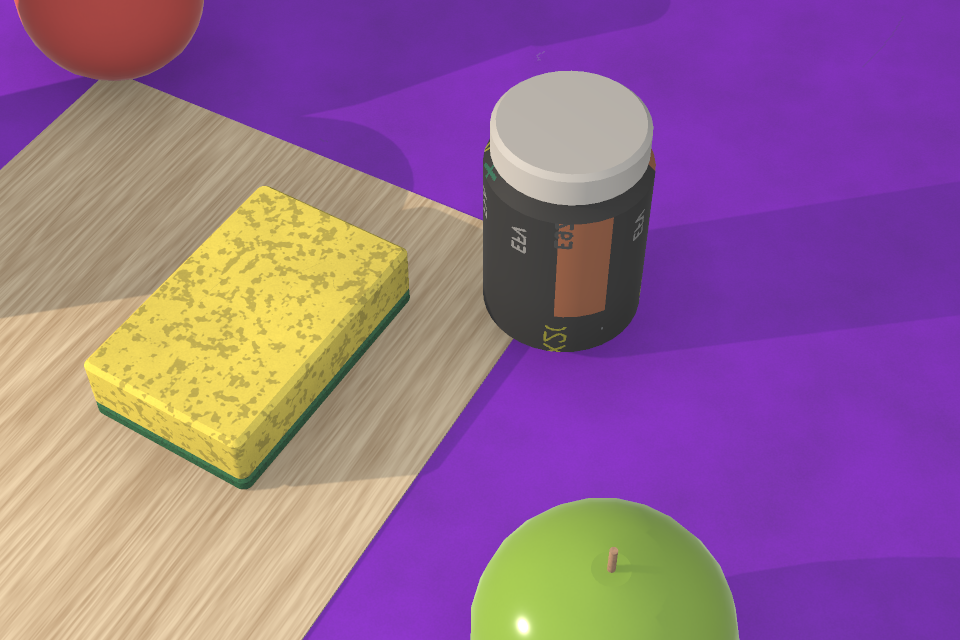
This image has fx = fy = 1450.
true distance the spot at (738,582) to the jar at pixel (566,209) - 14.2 cm.
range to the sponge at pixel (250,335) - 53.6 cm.
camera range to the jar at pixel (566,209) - 50.6 cm.
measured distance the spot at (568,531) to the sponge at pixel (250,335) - 16.2 cm.
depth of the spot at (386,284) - 55.8 cm.
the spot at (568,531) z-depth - 43.2 cm.
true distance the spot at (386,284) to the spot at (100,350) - 10.9 cm.
